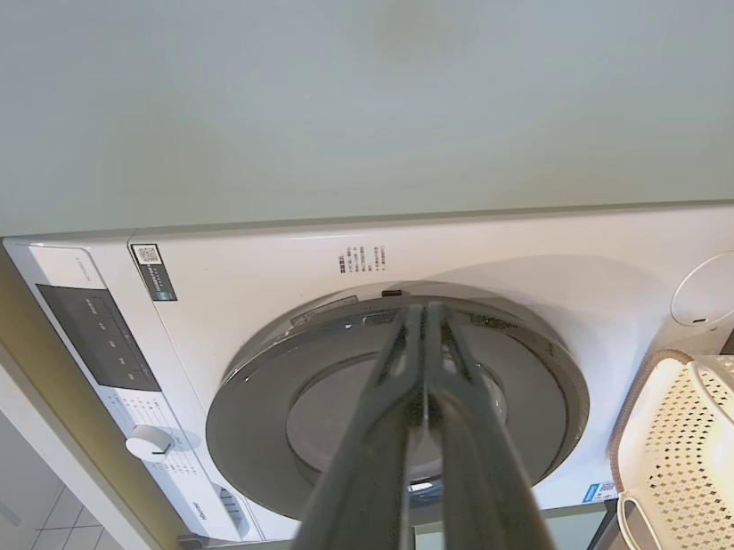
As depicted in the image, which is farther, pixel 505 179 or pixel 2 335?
pixel 2 335

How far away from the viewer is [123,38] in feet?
1.053

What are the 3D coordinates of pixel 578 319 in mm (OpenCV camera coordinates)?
(245, 54, 480)

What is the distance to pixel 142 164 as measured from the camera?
0.374 metres

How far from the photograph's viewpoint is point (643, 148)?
363mm

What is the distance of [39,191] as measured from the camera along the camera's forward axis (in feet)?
1.260

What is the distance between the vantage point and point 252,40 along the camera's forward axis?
0.322 meters

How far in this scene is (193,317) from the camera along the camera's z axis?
46.5 centimetres

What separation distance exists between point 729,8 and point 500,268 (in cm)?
29.4

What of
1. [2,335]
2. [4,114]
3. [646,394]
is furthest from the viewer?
[646,394]

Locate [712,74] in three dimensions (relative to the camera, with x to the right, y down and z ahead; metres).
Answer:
(0.295, -0.173, 0.325)

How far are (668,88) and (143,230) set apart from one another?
48.0 cm

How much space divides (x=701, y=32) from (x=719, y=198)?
0.554 feet

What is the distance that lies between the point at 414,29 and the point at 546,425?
487 mm

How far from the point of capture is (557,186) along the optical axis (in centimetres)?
38.5

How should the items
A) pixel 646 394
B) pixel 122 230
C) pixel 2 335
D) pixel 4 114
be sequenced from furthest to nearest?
pixel 646 394
pixel 2 335
pixel 122 230
pixel 4 114

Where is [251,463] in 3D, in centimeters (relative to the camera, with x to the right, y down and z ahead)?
(-14.2, 23.6, 57.2)

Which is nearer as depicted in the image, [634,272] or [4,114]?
[4,114]

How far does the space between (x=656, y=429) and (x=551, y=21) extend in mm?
574

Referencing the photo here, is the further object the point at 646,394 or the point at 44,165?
the point at 646,394

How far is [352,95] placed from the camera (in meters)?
0.343

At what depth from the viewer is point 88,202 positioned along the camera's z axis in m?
0.391

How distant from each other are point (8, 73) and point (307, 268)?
264 mm
